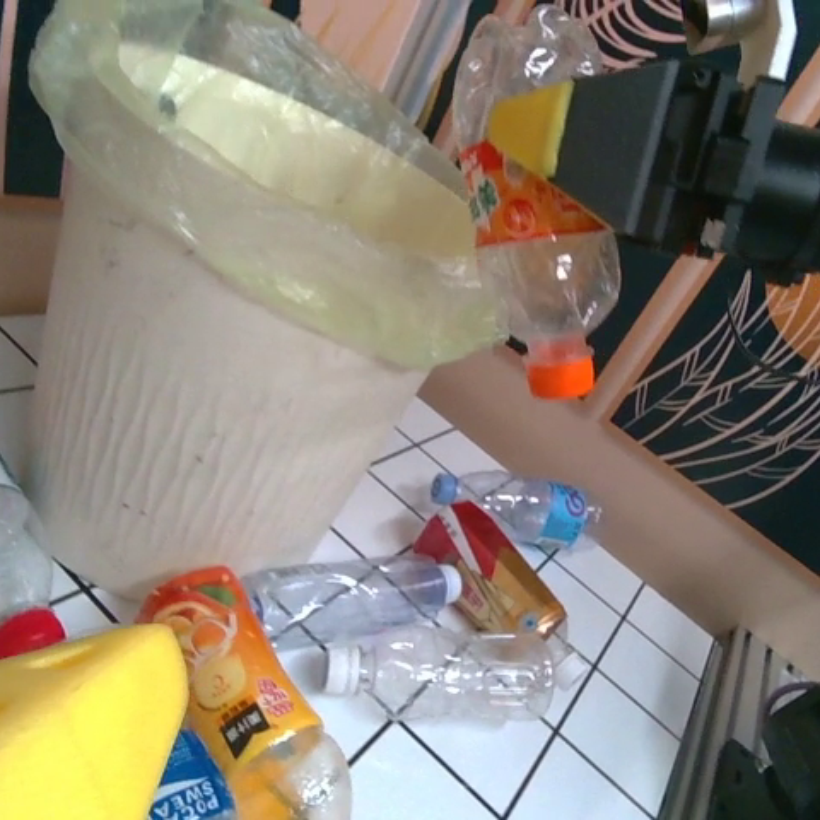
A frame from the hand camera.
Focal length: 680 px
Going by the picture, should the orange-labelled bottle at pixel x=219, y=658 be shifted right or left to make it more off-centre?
left
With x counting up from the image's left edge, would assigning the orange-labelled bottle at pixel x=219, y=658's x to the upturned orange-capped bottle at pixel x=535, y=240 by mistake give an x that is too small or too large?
too small
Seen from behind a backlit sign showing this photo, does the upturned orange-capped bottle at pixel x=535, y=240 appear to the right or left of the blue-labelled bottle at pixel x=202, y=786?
left
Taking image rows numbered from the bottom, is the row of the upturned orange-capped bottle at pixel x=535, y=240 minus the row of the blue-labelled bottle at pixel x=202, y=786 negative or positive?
positive
